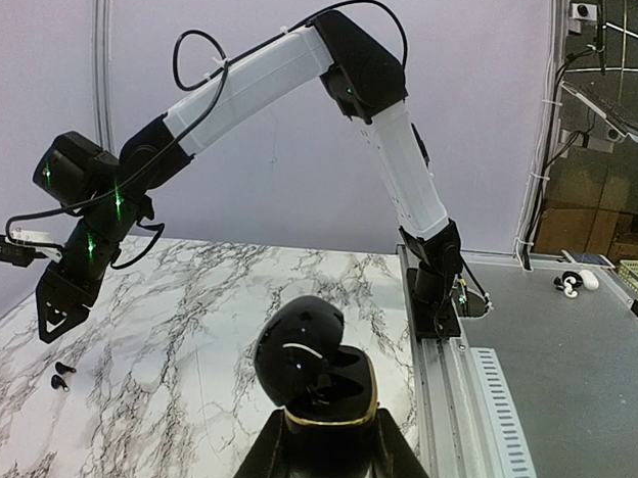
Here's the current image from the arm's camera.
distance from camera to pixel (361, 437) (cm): 7
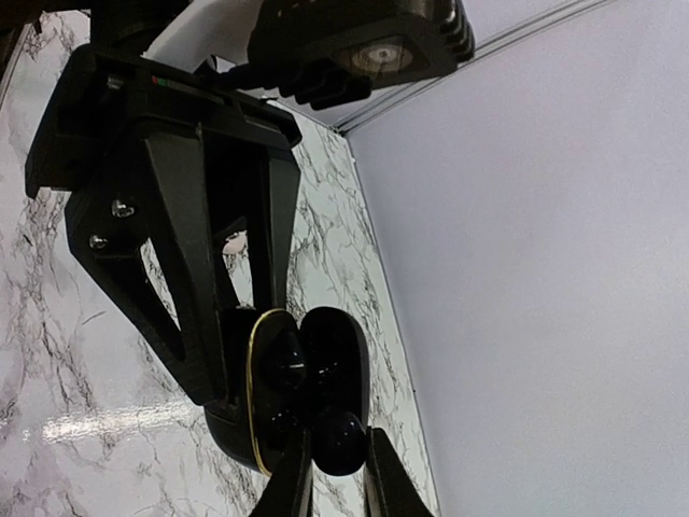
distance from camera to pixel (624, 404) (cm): 49
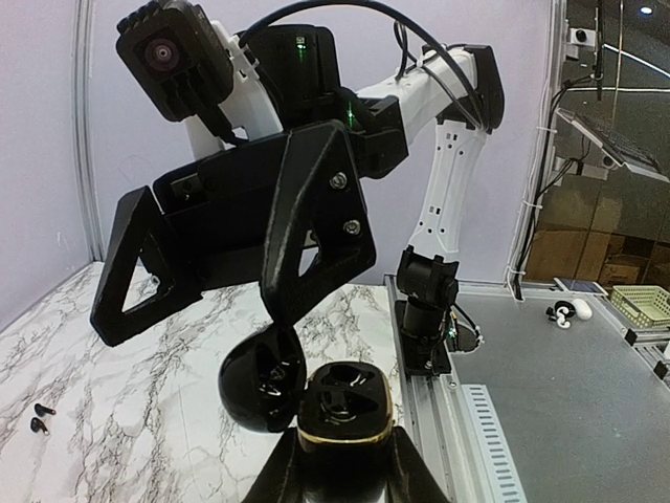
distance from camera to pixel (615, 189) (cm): 221
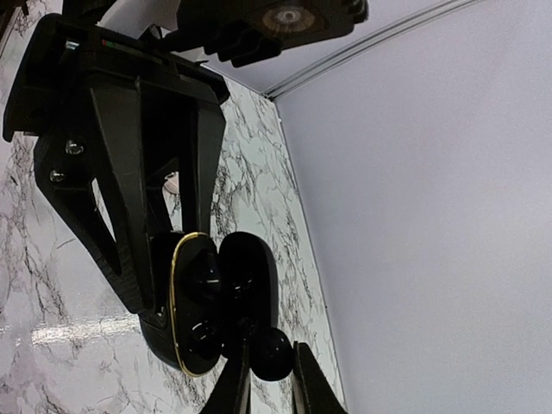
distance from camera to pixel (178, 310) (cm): 9
